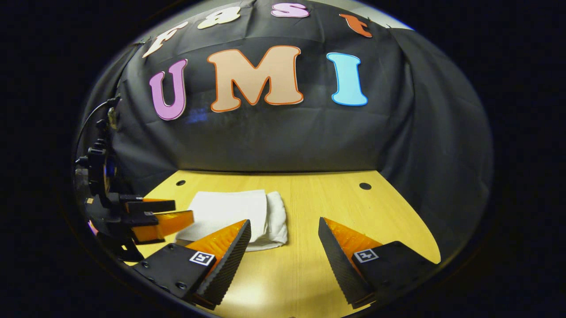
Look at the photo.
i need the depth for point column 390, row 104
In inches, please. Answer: Roughly 18.4in.
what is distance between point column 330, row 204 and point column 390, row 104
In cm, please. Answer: About 58.6cm, straight-line.
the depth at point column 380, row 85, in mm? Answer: Around 434mm.
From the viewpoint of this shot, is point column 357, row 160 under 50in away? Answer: yes
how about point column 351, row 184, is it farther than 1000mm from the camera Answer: no
